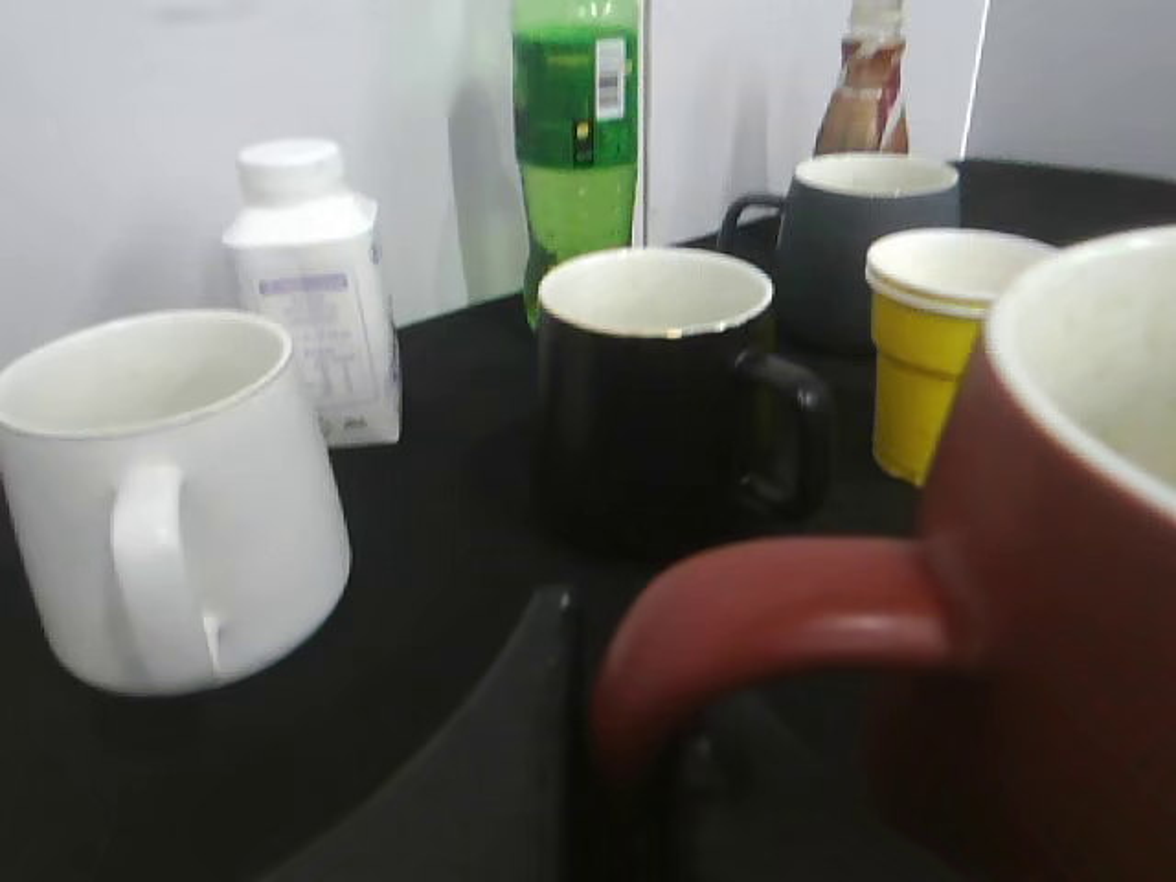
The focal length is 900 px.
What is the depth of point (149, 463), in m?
0.226
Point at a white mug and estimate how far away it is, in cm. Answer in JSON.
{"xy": [169, 482], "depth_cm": 22.3}
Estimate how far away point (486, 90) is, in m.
0.485
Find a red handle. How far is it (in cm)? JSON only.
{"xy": [684, 666], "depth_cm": 7.2}
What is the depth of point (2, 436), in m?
0.233
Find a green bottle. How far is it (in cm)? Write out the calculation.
Location: (577, 74)
Endpoints: (520, 163), (636, 163)
Size in the image = 636 - 520 = 116 px
Real size ≈ 5.7 cm
Depth = focal length × real size / size in the image = 900 × 5.7 / 116 = 44.2 cm
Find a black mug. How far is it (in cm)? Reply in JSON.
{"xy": [658, 366], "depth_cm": 27.9}
